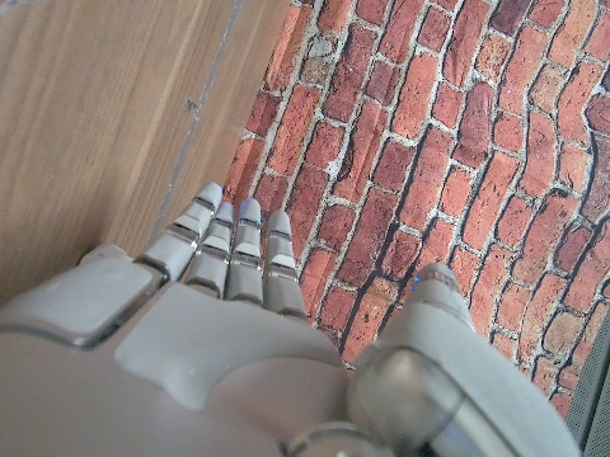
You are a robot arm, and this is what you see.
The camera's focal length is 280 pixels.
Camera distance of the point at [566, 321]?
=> 676 millimetres
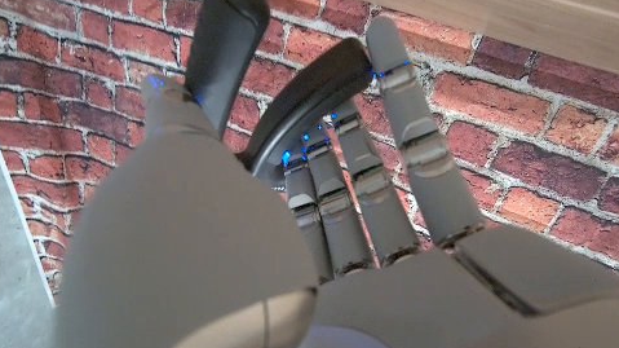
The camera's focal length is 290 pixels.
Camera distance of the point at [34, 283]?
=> 956 millimetres
